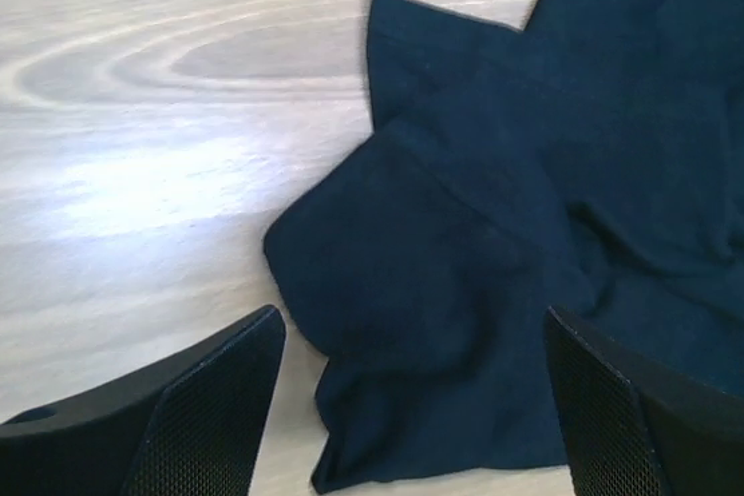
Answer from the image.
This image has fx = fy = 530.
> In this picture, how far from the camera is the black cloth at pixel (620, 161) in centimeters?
~27.5 centimeters.
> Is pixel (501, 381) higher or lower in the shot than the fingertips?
Lower.
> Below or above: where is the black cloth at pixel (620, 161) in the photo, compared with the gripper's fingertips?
Above.
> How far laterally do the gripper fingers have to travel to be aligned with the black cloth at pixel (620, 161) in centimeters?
Right 10.5 centimeters.
